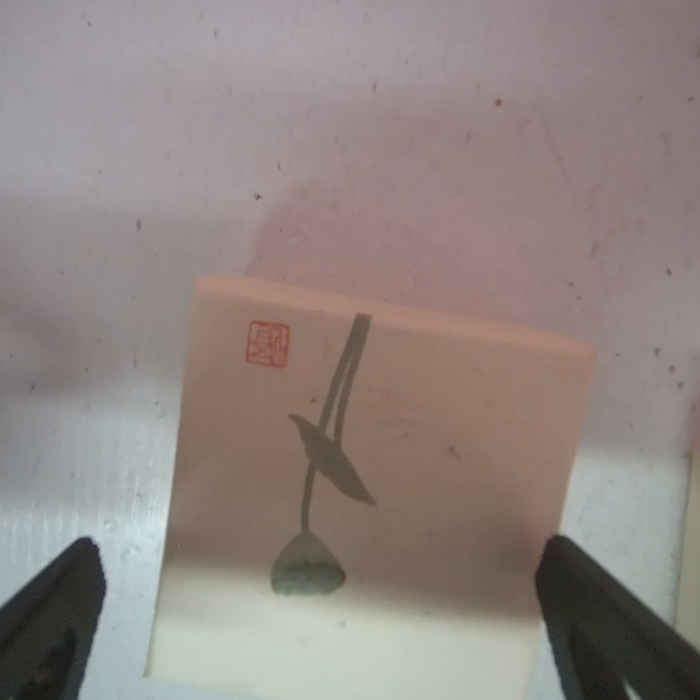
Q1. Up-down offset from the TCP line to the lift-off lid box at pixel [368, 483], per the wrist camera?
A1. Up: 12 mm

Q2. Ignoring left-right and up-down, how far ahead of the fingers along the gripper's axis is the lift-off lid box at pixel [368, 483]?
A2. 9 mm

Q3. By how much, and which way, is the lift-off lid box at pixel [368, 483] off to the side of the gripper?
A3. Right: 9 mm

